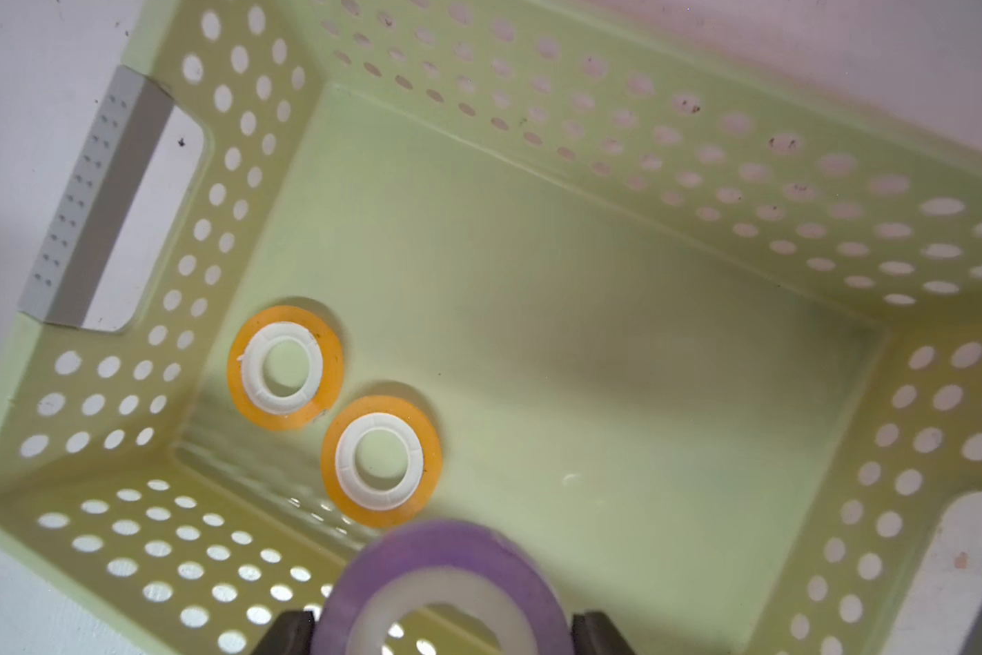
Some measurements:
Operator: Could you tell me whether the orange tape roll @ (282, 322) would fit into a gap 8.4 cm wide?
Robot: Yes.
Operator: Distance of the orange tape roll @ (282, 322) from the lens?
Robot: 22.1 cm.
